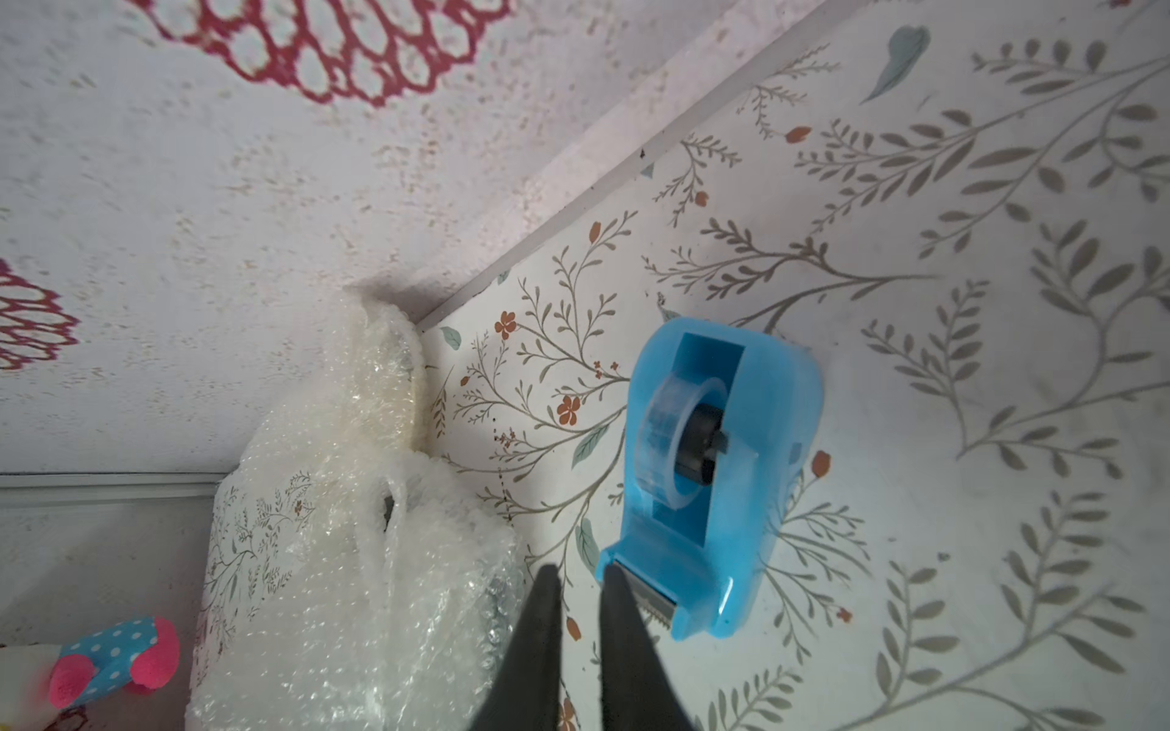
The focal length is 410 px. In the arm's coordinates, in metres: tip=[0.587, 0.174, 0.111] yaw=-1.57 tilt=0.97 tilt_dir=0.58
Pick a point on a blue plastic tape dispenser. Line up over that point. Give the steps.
Blue plastic tape dispenser: pixel (725, 389)
Spot straight below the gripper: (688, 562)
Offset right in the image ≈ 0.020 m
Offset up in the image ≈ 0.052 m
Image right, in the arm's axes = (cos(yaw), sin(yaw)) = (cos(-1.57), sin(-1.57)) = (0.001, -1.000)
Image up, in the arm's axes = (-sin(yaw), cos(yaw)) = (1.000, 0.001)
Move = offset right × image right + offset up × image up = 0.020 × (0.001, -1.000) + 0.052 × (1.000, 0.001) = (0.052, -0.020) m
New position = tip + move = (0.587, 0.174) + (0.052, -0.020) = (0.639, 0.154) m
Distance to move = √(0.052² + (-0.020)²) = 0.056 m
Already lined up (within 0.02 m)? 0.056 ≥ 0.02, so no
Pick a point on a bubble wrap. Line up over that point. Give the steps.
Bubble wrap: pixel (375, 646)
Spot straight below the gripper: (688, 562)
Offset right in the image ≈ -0.132 m
Offset up in the image ≈ -0.039 m
Image right, in the arm's axes = (cos(yaw), sin(yaw)) = (cos(-1.57), sin(-1.57)) = (0.001, -1.000)
Image up, in the arm's axes = (-sin(yaw), cos(yaw)) = (1.000, 0.001)
Move = offset right × image right + offset up × image up = -0.132 × (0.001, -1.000) + (-0.039) × (1.000, 0.001) = (-0.039, 0.132) m
New position = tip + move = (0.587, 0.174) + (-0.039, 0.132) = (0.548, 0.306) m
Distance to move = √((-0.039)² + 0.132²) = 0.138 m
Already lined up (within 0.02 m)? 0.138 ≥ 0.02, so no
